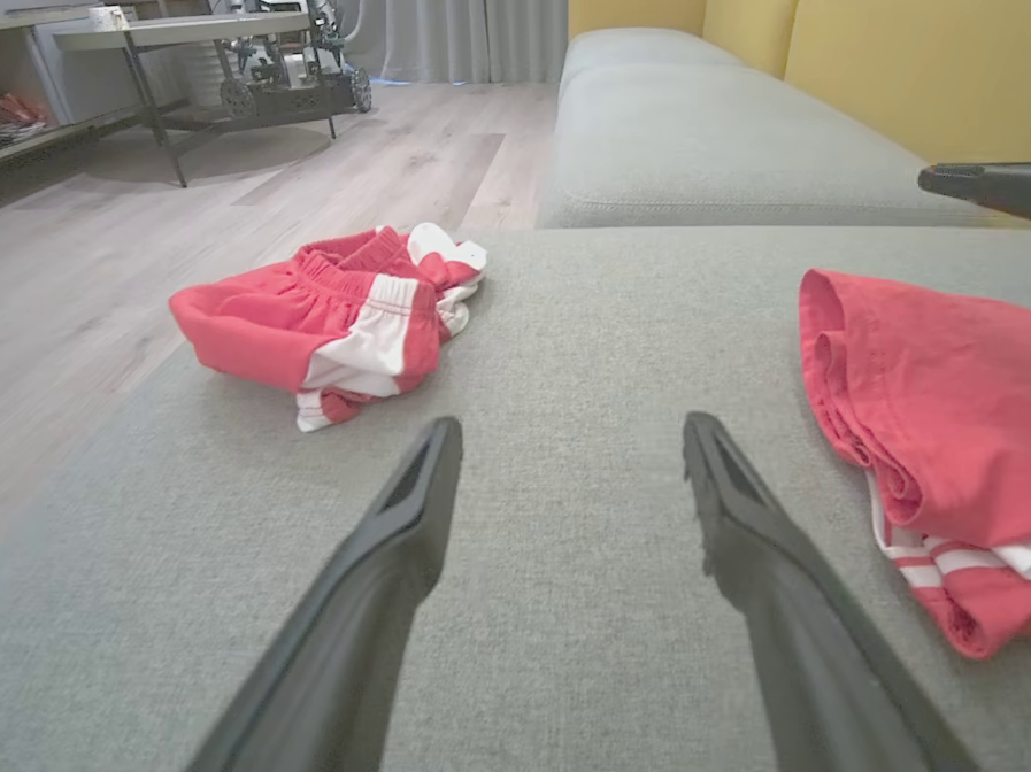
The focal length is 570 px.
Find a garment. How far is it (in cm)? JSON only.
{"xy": [325, 325], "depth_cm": 27.6}
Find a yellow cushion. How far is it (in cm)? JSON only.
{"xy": [745, 6], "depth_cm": 182.5}
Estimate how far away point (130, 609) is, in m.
0.22
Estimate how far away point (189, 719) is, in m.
0.19
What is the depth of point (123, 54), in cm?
200.0
